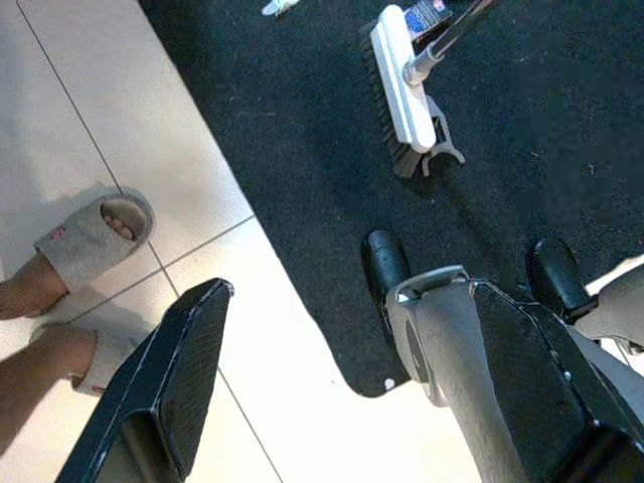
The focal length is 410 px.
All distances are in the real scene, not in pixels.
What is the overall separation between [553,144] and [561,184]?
63 mm

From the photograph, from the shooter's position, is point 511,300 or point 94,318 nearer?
point 511,300

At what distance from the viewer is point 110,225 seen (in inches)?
23.76

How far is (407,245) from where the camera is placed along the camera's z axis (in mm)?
634

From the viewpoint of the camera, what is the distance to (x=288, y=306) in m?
0.649

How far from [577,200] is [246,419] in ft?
2.037

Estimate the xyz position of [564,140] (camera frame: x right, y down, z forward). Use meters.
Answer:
(0.369, -0.152, 0.615)

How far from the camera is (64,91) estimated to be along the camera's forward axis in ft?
2.135

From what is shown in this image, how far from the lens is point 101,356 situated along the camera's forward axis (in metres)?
0.579

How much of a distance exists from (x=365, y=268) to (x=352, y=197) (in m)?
0.112

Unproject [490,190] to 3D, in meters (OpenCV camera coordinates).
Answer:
(0.258, -0.076, 0.623)

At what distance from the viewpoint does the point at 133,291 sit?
0.654 m

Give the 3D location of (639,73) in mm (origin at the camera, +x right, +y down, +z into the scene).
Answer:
(476, -249, 604)

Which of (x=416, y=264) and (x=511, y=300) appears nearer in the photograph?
(x=511, y=300)

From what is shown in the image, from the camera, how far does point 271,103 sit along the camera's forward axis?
0.630 m

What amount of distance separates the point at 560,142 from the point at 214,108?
535mm

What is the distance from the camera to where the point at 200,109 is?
0.636 meters

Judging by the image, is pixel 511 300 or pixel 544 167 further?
pixel 544 167

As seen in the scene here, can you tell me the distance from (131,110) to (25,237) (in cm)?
26.6

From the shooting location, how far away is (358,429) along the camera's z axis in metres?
0.650

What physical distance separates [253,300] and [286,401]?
17.3 cm
